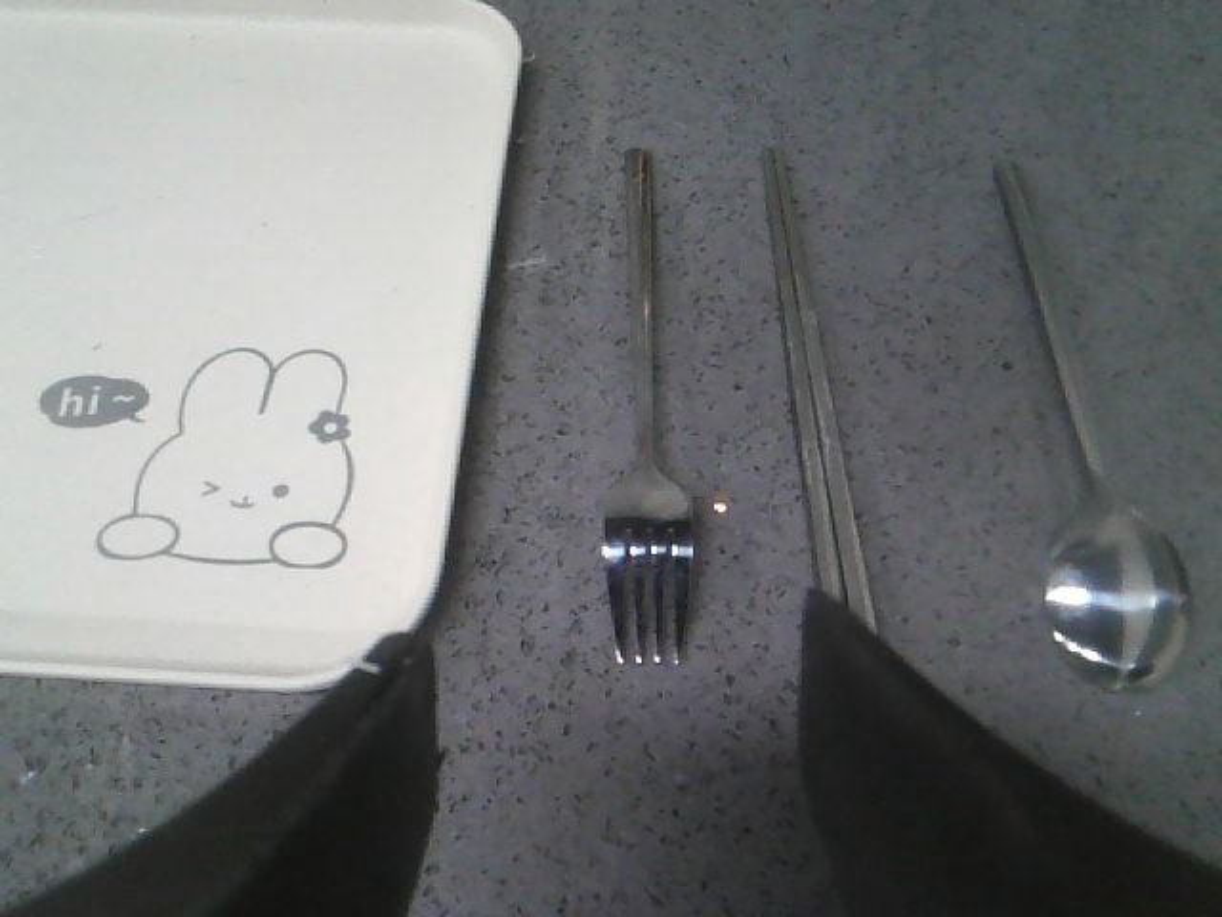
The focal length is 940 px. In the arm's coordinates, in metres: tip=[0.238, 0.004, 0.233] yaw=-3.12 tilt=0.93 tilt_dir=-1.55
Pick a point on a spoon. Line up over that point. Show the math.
Spoon: pixel (1117, 581)
Spot straight below the gripper: (630, 861)
Error right in the picture ≈ 0.130 m
Error up in the picture ≈ 0.067 m
Picture right, in the arm's axes = (cos(yaw), sin(yaw)) = (cos(-3.12), sin(-3.12)) = (-1.000, -0.022)
Picture up, in the arm's axes = (-sin(yaw), cos(yaw)) = (0.022, -1.000)
Move = error right × picture right + error up × picture up = 0.130 × (-1.000, -0.022) + 0.067 × (0.022, -1.000) = (-0.129, -0.070) m
Target = tip + move = (0.238, 0.004) + (-0.129, -0.070) = (0.109, -0.066) m
Length of the move = √((-0.129)² + (-0.070)²) = 0.147 m
Lined up before the move (within 0.02 m)? 0.147 ≥ 0.02, so no
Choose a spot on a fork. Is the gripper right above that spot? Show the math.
Fork: pixel (646, 507)
Spot straight below the gripper: (630, 861)
Error right in the picture ≈ 0.006 m
Error up in the picture ≈ 0.087 m
Picture right, in the arm's axes = (cos(yaw), sin(yaw)) = (cos(-3.12), sin(-3.12)) = (-1.000, -0.022)
Picture up, in the arm's axes = (-sin(yaw), cos(yaw)) = (0.022, -1.000)
Move = error right × picture right + error up × picture up = 0.006 × (-1.000, -0.022) + 0.087 × (0.022, -1.000) = (-0.004, -0.087) m
Target = tip + move = (0.238, 0.004) + (-0.004, -0.087) = (0.234, -0.083) m
Length of the move = √((-0.004)² + (-0.087)²) = 0.087 m
Lined up (within 0.02 m)? 0.087 ≥ 0.02, so no
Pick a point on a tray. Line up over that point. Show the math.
Tray: pixel (252, 190)
Spot straight below the gripper: (630, 861)
Error right in the picture ≈ -0.126 m
Error up in the picture ≈ 0.214 m
Picture right, in the arm's axes = (cos(yaw), sin(yaw)) = (cos(-3.12), sin(-3.12)) = (-1.000, -0.022)
Picture up, in the arm's axes = (-sin(yaw), cos(yaw)) = (0.022, -1.000)
Move = error right × picture right + error up × picture up = -0.126 × (-1.000, -0.022) + 0.214 × (0.022, -1.000) = (0.131, -0.211) m
Target = tip + move = (0.238, 0.004) + (0.131, -0.211) = (0.369, -0.207) m
Length of the move = √(0.131² + (-0.211)²) = 0.248 m
Lined up before the move (within 0.02 m)? 0.248 ≥ 0.02, so no
